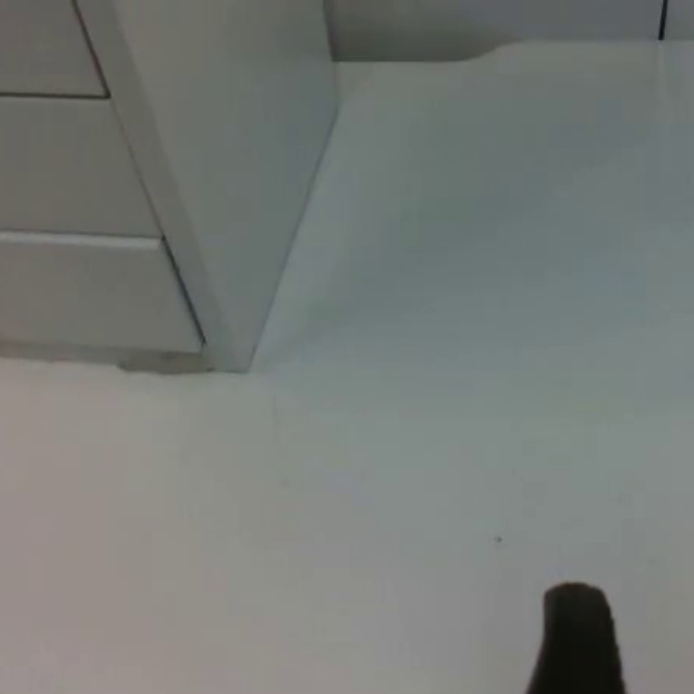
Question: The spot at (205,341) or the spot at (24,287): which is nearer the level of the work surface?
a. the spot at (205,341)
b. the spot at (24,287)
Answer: a.

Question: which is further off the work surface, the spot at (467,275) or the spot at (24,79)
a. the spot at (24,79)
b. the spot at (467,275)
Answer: a.

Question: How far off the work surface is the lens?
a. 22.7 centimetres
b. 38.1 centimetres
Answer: b.

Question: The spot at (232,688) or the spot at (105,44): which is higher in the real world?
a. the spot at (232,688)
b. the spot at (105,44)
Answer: b.

